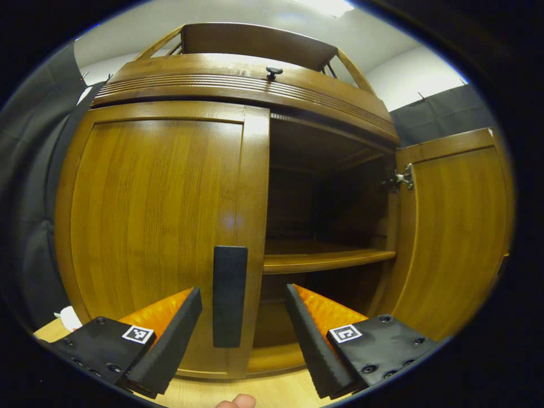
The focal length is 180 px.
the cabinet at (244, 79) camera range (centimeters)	19.5
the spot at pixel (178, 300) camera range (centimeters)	10.4
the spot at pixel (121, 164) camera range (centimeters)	14.1
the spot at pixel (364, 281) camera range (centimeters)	36.7
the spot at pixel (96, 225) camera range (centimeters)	12.6
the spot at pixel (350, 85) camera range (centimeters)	27.7
